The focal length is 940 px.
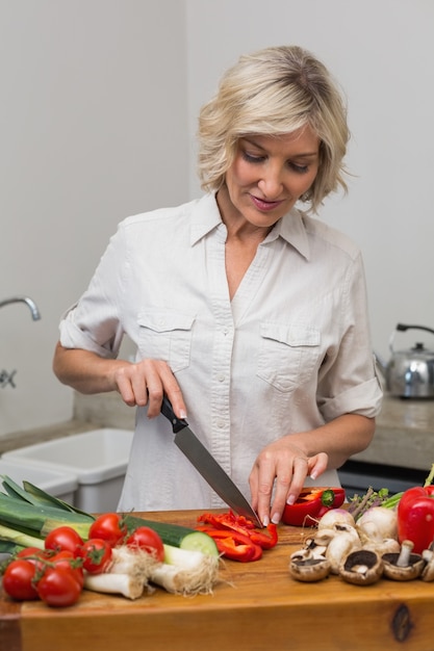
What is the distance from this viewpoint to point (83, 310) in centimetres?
189

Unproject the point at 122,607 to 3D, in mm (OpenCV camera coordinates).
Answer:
(-113, 338, 1128)

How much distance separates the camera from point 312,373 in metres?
1.77

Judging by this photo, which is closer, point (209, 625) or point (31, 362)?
point (209, 625)

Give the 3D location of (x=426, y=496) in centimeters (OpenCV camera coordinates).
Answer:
(30, 25, 135)

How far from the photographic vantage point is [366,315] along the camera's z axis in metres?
1.83

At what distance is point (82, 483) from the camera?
2635 millimetres

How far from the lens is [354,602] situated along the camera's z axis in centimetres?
116

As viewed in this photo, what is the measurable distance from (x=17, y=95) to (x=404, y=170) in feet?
4.51

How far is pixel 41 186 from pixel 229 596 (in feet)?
7.24

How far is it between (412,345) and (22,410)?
55.1 inches

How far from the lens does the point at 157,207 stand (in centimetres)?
370

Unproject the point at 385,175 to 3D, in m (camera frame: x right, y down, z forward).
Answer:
(0.61, -0.55, 3.42)

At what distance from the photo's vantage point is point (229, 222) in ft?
5.99

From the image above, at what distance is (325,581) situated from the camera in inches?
48.5

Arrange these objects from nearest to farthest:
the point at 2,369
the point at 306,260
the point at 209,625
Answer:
1. the point at 209,625
2. the point at 306,260
3. the point at 2,369

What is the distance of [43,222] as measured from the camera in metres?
3.17

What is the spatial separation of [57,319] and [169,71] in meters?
1.17

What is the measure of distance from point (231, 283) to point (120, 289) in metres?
0.22

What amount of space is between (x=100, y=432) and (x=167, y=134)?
125 centimetres

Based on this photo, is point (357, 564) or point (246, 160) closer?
point (357, 564)

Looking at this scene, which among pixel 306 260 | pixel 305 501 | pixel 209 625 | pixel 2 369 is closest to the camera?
pixel 209 625

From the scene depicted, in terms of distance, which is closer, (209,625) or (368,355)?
(209,625)
